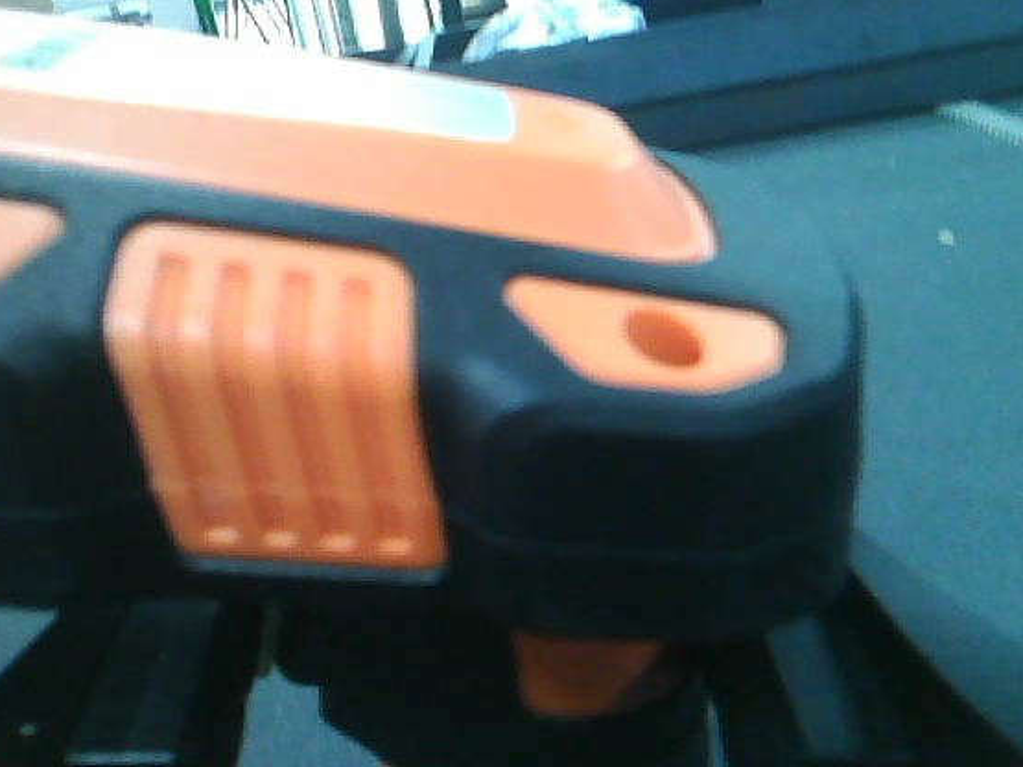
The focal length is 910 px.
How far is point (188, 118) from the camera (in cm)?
7.3
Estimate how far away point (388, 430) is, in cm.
6.2
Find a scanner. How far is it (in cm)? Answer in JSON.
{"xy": [316, 382], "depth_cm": 6.0}
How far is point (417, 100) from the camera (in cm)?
8.8
